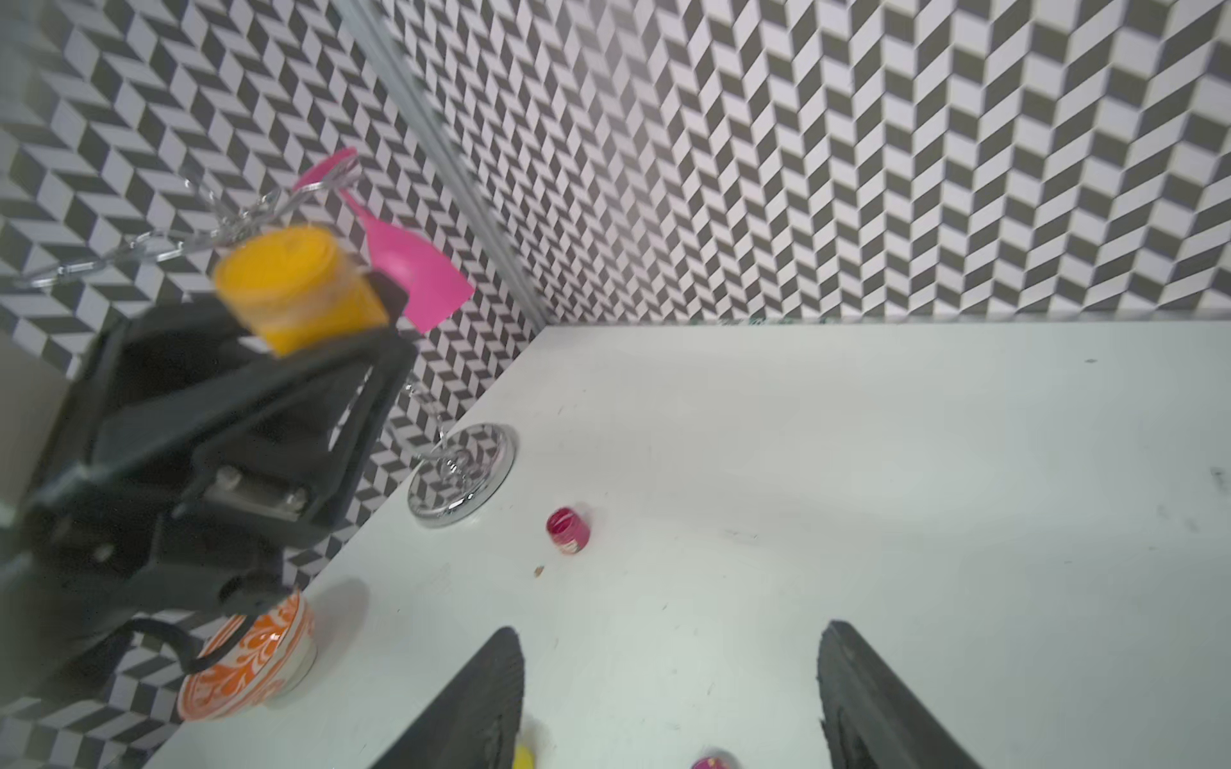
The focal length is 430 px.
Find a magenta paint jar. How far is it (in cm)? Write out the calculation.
Location: (566, 527)
Opposite edges: (553, 512), (582, 548)
Size in the image = √((582 - 553)² + (548 - 512)²) = 46 px
Real size ≈ 4.3 cm
Depth = focal length · real size / size in the image = 430 · 4.3 / 46 = 40.2 cm
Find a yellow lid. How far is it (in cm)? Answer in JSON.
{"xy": [284, 263], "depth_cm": 12.8}
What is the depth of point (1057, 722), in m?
0.232
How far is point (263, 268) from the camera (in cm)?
12.7
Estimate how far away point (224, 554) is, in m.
0.143
